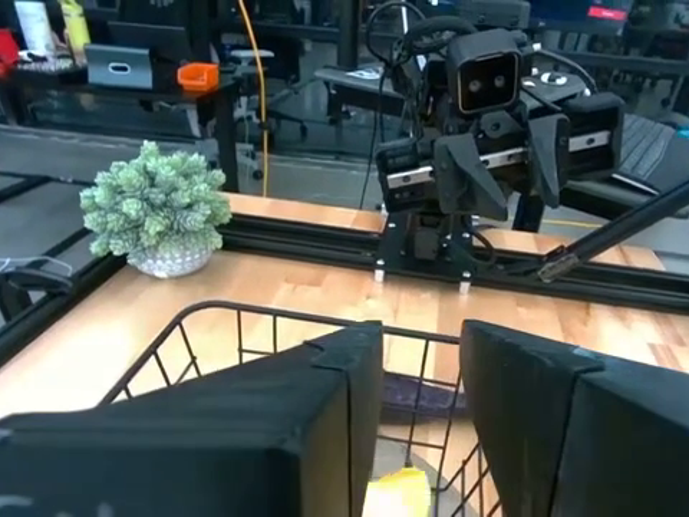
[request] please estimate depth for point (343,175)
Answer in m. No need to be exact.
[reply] Close to 3.17 m.
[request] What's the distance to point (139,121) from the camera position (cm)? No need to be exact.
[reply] The depth is 335 cm.
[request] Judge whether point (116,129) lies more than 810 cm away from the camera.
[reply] No
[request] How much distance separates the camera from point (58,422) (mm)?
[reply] 42 mm or so.
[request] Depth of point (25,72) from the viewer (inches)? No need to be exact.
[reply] Approximately 78 in.
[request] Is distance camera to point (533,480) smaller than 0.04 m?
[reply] No
